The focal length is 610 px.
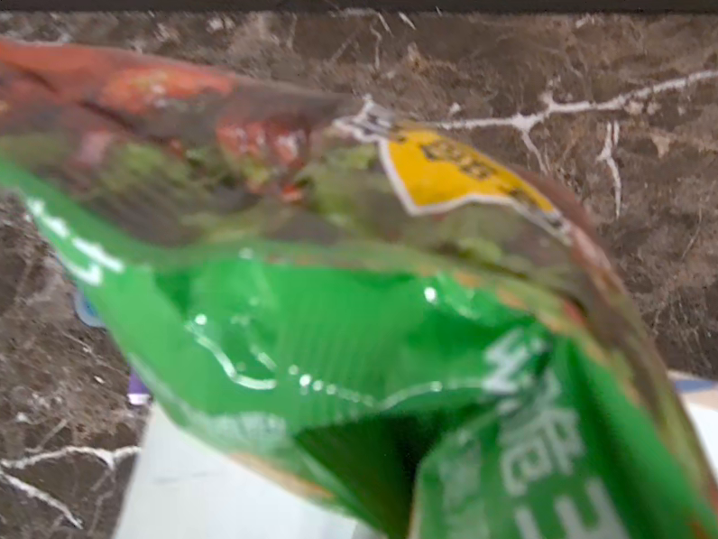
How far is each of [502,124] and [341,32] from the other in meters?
0.171

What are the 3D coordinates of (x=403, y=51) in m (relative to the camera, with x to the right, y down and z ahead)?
(0.040, -0.176, 0.504)

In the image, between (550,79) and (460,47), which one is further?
(460,47)

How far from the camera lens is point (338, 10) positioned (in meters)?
0.536

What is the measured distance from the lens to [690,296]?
393 millimetres

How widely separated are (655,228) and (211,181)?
1.333ft

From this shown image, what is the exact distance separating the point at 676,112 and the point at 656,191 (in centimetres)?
6.2

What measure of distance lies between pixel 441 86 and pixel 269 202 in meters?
0.443

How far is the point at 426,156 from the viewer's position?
0.260ft

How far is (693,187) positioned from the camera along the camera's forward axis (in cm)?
40.6

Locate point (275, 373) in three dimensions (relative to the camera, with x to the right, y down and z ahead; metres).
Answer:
(-0.008, 0.010, 0.069)

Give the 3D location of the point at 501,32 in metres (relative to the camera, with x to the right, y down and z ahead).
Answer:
(0.120, -0.186, 0.480)

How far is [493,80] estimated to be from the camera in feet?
1.550

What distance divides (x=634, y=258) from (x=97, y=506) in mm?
428

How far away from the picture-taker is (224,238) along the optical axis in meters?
0.068

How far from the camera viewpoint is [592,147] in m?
0.435

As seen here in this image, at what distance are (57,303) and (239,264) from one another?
1.781ft

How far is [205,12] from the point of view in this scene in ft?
1.912

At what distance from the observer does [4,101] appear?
77mm
